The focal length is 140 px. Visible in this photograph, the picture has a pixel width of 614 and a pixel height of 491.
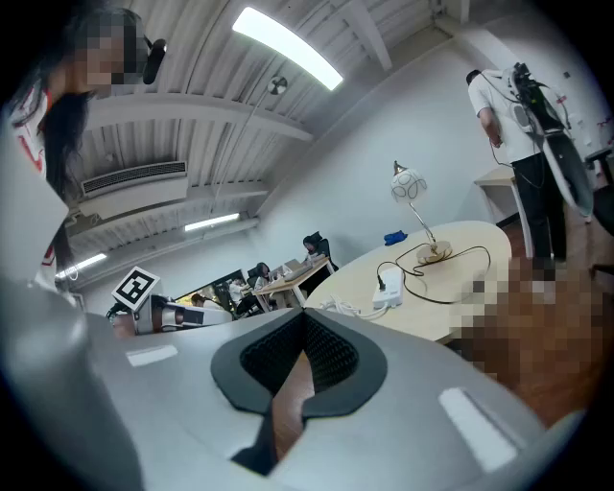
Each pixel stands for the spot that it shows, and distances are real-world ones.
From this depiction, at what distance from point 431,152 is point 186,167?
2.896 metres

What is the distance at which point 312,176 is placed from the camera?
231.3cm

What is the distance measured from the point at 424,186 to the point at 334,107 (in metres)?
2.265

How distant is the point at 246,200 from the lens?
3256mm

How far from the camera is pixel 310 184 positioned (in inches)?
93.56

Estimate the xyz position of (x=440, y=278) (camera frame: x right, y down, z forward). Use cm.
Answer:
(38.3, 10.8, 32.3)

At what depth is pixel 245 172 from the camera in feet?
7.792

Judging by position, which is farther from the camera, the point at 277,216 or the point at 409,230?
the point at 277,216

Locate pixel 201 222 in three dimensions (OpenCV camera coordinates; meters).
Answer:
(-1.820, -0.327, 2.155)

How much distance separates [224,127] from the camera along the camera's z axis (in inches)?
52.63

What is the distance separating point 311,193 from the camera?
2.419 metres

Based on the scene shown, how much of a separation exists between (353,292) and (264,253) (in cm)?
334.2

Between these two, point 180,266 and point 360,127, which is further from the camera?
point 180,266

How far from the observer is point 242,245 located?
3614mm

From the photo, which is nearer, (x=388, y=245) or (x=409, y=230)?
(x=388, y=245)

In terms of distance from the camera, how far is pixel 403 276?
0.444m

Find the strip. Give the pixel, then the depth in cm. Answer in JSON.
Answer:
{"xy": [389, 286], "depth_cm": 41.7}

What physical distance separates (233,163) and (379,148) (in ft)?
7.105
